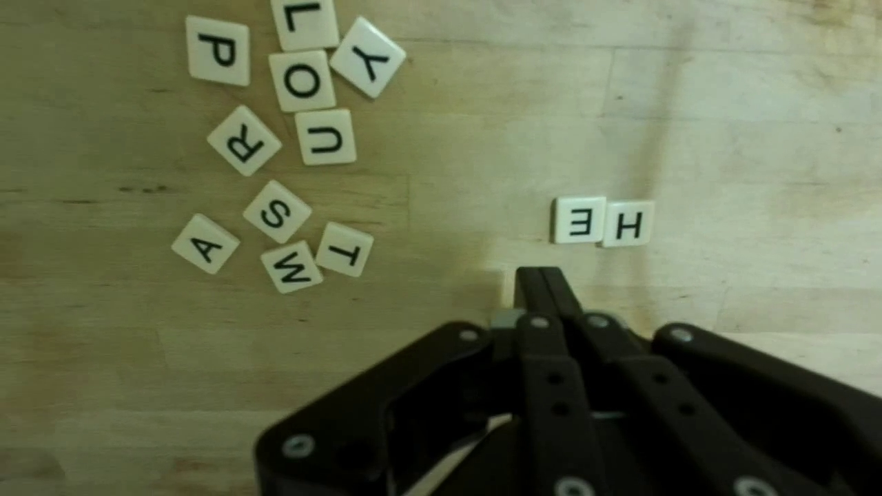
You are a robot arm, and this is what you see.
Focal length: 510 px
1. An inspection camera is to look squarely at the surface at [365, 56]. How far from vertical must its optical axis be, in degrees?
1
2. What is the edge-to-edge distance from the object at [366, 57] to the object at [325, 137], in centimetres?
0.9
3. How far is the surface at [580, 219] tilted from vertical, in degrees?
83
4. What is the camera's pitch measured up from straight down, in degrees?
27
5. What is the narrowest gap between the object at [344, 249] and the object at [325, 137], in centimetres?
2.4
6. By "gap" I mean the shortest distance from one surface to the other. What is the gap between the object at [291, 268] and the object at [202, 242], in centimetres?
1.0
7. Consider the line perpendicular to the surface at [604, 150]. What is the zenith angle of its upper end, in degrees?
0
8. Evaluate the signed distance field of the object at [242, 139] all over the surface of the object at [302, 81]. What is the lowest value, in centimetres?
1.0
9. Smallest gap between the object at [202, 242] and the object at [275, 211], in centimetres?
1.0
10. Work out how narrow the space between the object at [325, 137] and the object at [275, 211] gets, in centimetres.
1.4
